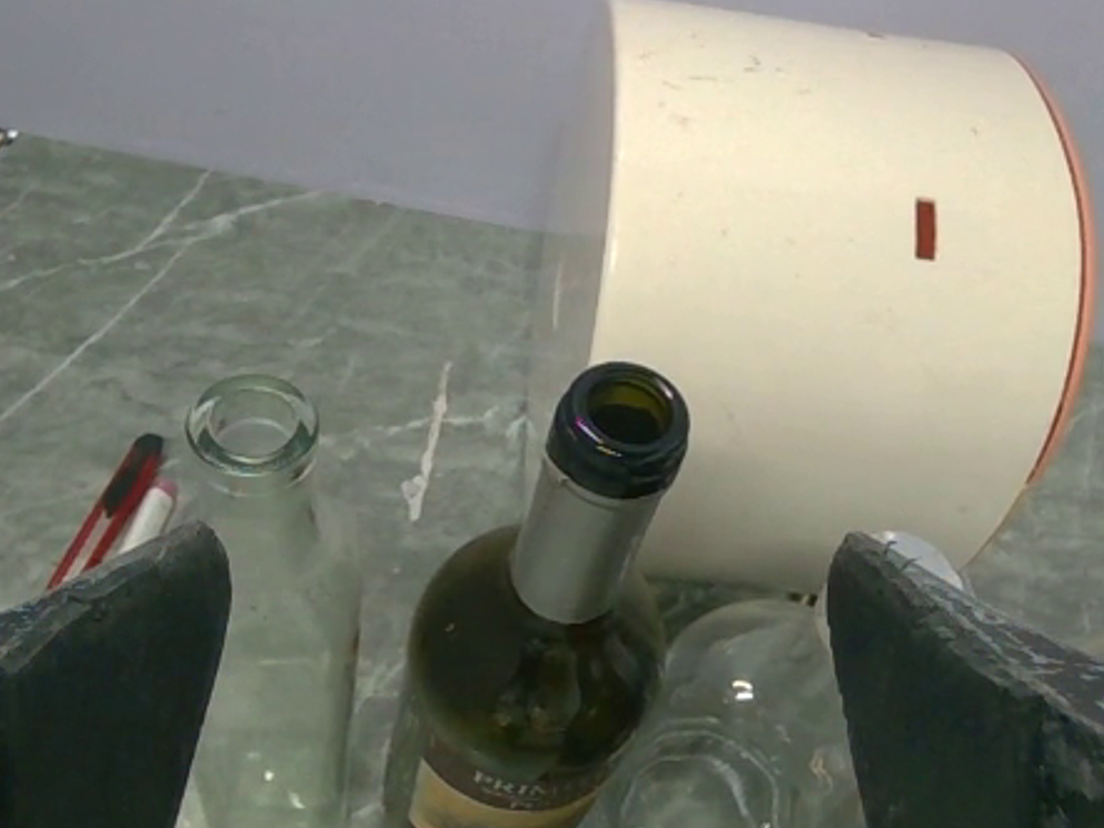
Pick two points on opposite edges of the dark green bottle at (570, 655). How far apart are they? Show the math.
Actual span ≈ 6.9 cm
Endpoints: (436, 573), (649, 703)
Span in the image = √((649 − 436)² + (703 − 573)²) = 250 px
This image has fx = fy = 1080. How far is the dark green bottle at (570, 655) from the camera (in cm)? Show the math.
Distance from the camera = focal length × actual span / span in the image = 1080 × 6.9 / 250 = 29.8 cm
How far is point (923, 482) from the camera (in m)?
0.38
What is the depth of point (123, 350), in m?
0.56
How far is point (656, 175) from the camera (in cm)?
35.2
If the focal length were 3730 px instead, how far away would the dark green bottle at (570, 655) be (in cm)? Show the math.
Distance from the camera = focal length × actual span / span in the image = 3730 × 6.9 / 250 = 102.9 cm
